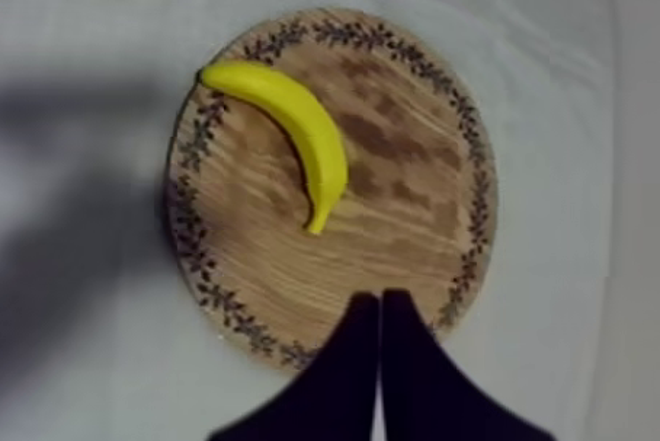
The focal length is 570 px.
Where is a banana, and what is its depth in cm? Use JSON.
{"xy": [249, 82], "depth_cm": 37.4}
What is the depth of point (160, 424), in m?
0.35
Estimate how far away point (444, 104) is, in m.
0.51
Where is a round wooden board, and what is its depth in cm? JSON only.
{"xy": [272, 277], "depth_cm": 40.7}
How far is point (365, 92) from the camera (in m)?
0.47
